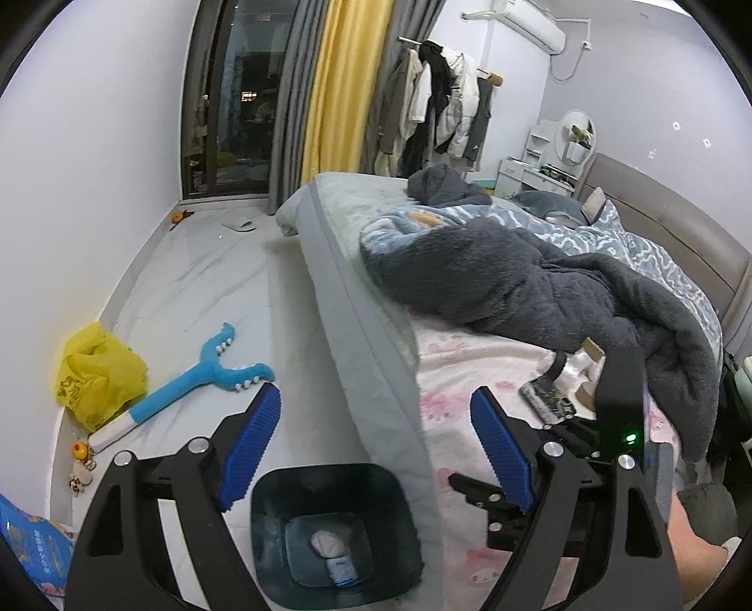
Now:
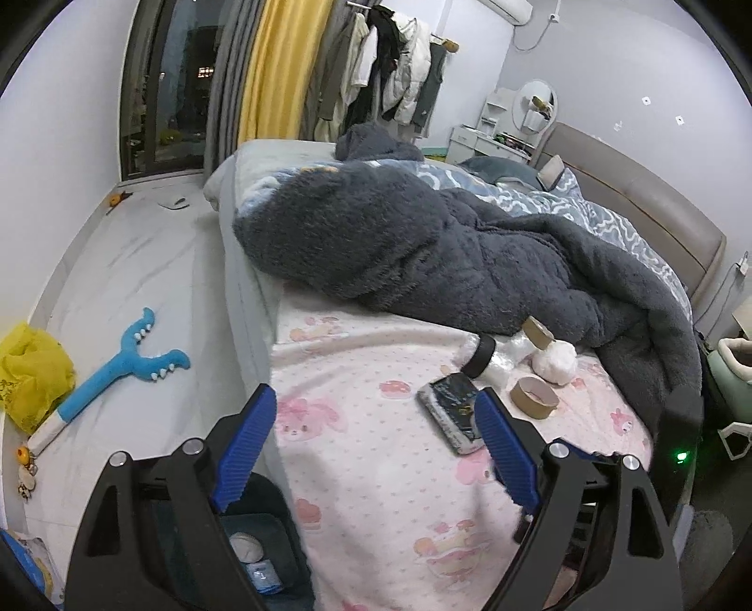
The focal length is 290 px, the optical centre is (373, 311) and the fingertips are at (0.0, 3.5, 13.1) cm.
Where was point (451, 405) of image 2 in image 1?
[543, 396]
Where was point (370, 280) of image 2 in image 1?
[486, 309]
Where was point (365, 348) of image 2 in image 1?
[481, 358]
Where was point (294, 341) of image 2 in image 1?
[432, 353]
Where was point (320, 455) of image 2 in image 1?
[462, 431]
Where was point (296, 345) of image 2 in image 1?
[436, 355]
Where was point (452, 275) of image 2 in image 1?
[535, 306]
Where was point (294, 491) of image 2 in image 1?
[435, 464]
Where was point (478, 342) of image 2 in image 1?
[555, 356]
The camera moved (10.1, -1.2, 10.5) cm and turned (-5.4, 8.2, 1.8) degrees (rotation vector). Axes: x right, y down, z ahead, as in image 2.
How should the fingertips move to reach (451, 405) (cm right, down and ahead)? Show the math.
In image 1: (543, 396)
Lens distortion: too large to triangulate
Depth ≈ 23.6 cm
Right of the camera ≈ 6.8 cm
Down from the camera ≈ 8.2 cm
Offset = (right, down, depth) - fingertips = (6.8, 8.2, 23.6) - (0.0, 3.5, 13.1) = (6.8, 4.7, 10.5) cm
Would the fingertips close on that exact spot? no
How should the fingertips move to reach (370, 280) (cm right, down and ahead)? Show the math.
In image 1: (486, 309)
Lens distortion: too large to triangulate
Depth ≈ 28.6 cm
Right of the camera = (x - centre x) · depth / focal length = (370 - 373) · 28.6 / 290 = -0.3 cm
Down from the camera = (y - centre y) · depth / focal length = (280 - 311) · 28.6 / 290 = -3.1 cm
Offset = (right, down, depth) - fingertips = (-0.3, -3.1, 28.6) - (0.0, 3.5, 13.1) = (-0.3, -6.6, 15.5) cm
Would the fingertips close on that exact spot? no
